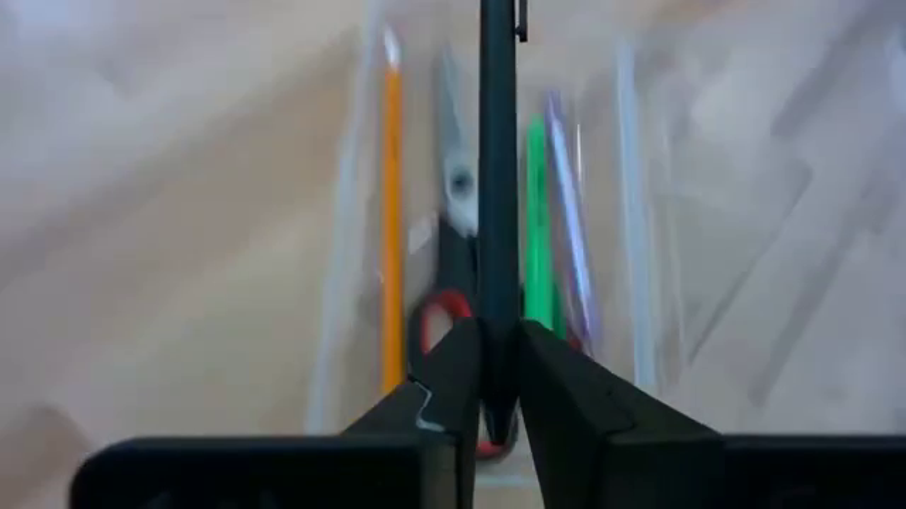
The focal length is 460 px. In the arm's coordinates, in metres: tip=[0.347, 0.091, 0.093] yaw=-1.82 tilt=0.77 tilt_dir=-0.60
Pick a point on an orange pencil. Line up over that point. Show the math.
Orange pencil: pixel (391, 341)
Where the gripper would land: (499, 339)
Gap right in the picture ≈ -0.013 m
Gap up in the picture ≈ 0.013 m
Picture right, in the arm's axes = (cos(yaw), sin(yaw)) = (cos(-1.82), sin(-1.82)) = (-0.247, -0.969)
Picture up, in the arm's axes = (-sin(yaw), cos(yaw)) = (0.969, -0.247)
Move = gap right · picture right + gap up · picture up = -0.013 · (-0.247, -0.969) + 0.013 · (0.969, -0.247) = (0.016, 0.009) m
Target = tip + move = (0.347, 0.091) + (0.016, 0.009) = (0.363, 0.100) m
Length of the move = √(0.016² + 0.009²) = 0.018 m
Lined up before moving (within 0.02 m)? 0.018 < 0.02, so yes
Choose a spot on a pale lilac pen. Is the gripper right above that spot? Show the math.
Pale lilac pen: pixel (581, 299)
Where the gripper would land: (499, 339)
Gap right in the picture ≈ 0.075 m
Gap up in the picture ≈ 0.038 m
Picture right, in the arm's axes = (cos(yaw), sin(yaw)) = (cos(-1.82), sin(-1.82)) = (-0.247, -0.969)
Picture up, in the arm's axes = (-sin(yaw), cos(yaw)) = (0.969, -0.247)
Move = gap right · picture right + gap up · picture up = 0.075 · (-0.247, -0.969) + 0.038 · (0.969, -0.247) = (0.018, -0.082) m
Target = tip + move = (0.347, 0.091) + (0.018, -0.082) = (0.365, 0.009) m
Length of the move = √(0.018² + (-0.082)²) = 0.084 m
Lined up (within 0.02 m)? 0.084 ≥ 0.02, so no
